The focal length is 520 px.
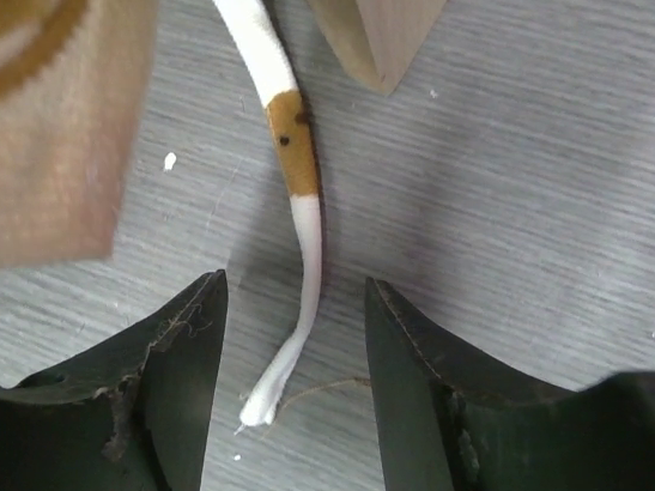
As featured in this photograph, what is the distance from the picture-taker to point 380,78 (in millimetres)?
134

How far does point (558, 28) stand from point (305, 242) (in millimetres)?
90

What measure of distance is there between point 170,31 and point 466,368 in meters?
0.132

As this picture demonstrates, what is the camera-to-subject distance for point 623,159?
0.458ft

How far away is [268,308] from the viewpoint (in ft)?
0.523

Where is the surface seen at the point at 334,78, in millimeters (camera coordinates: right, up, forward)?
(2, 49, 149)

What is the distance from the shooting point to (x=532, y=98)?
14.1 cm

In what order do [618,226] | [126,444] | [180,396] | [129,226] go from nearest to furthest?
[126,444] < [180,396] < [618,226] < [129,226]

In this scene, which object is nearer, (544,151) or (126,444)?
(126,444)

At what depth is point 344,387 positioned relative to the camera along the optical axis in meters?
0.158

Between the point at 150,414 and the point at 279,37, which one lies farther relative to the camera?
the point at 279,37

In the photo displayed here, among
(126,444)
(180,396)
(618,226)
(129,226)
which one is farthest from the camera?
(129,226)

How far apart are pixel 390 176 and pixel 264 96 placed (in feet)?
0.144

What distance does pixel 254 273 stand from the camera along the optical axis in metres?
0.159

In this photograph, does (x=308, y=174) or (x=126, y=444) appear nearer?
(x=126, y=444)

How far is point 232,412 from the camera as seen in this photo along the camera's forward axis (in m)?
0.165

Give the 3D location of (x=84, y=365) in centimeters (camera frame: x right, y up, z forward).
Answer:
(-3.9, -1.9, 8.2)

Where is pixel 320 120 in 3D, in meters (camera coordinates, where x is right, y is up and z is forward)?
(-0.002, 0.037, 0.151)

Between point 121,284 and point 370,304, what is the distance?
0.283ft

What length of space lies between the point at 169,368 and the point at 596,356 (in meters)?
0.117

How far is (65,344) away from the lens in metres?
0.173

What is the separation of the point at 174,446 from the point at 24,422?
0.049 m

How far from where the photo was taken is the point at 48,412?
0.046m
